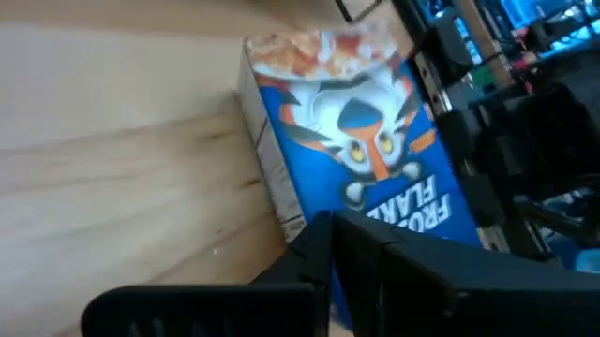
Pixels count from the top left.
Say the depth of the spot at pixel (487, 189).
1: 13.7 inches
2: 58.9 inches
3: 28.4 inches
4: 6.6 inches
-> 4
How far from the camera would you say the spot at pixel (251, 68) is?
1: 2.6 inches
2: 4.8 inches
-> 2
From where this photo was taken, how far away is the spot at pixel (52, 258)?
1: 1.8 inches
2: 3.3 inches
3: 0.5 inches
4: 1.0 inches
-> 2
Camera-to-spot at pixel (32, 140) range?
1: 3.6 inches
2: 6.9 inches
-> 1
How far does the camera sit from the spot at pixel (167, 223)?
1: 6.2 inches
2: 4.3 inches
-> 2
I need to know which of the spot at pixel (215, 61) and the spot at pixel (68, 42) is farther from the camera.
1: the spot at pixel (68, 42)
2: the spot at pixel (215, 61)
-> 2
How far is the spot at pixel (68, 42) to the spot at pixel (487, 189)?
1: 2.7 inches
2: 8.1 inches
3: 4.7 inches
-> 2
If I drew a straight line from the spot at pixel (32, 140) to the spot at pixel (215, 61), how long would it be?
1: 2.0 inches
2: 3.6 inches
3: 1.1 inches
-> 2
